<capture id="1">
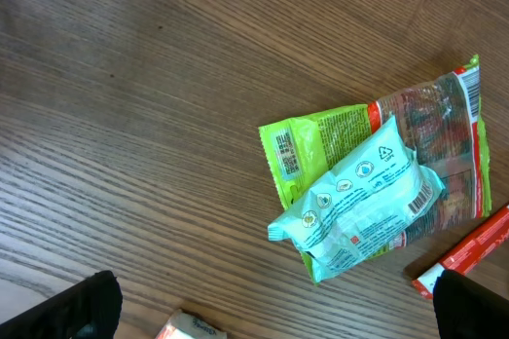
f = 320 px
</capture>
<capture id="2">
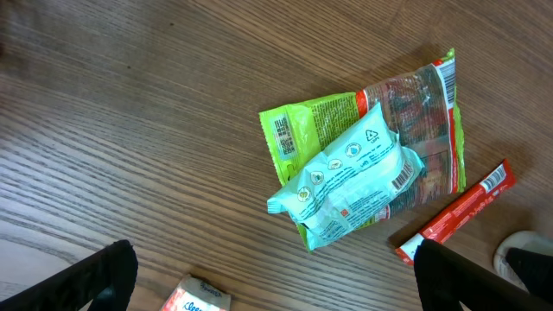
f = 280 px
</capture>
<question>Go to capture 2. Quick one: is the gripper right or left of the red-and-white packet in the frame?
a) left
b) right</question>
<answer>a</answer>
